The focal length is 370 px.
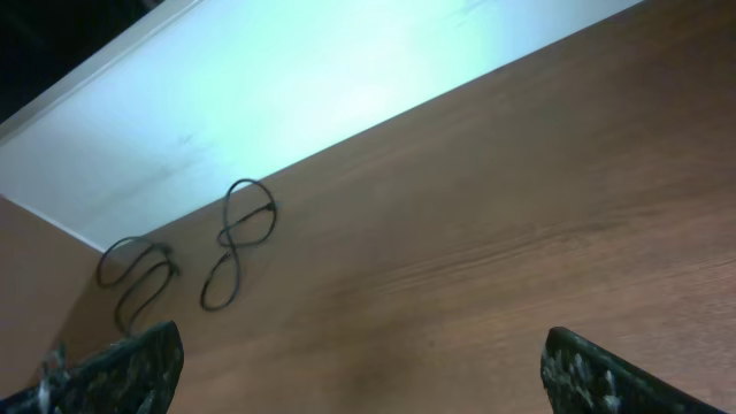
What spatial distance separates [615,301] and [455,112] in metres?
0.434

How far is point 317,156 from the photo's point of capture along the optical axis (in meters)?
0.841

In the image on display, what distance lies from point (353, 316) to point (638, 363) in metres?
0.323

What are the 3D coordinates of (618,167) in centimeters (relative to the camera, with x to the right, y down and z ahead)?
(32.0, -4.9, 46.8)

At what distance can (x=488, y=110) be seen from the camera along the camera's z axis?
0.659 metres

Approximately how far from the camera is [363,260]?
57.8 centimetres

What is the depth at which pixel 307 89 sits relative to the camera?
751mm

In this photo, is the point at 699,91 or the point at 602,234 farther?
the point at 699,91

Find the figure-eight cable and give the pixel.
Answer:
(236,230)

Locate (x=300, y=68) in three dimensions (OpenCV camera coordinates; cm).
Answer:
(-12.3, -26.6, 72.0)

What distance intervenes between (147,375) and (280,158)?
81.8 cm

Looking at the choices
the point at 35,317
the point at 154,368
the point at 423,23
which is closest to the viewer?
the point at 154,368

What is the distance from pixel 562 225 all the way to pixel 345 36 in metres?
0.489

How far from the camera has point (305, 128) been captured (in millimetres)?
815

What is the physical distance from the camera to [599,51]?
2.027ft

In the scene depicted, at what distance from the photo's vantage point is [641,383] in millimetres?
64

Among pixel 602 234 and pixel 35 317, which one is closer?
pixel 602 234

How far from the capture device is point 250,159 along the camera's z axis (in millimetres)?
872
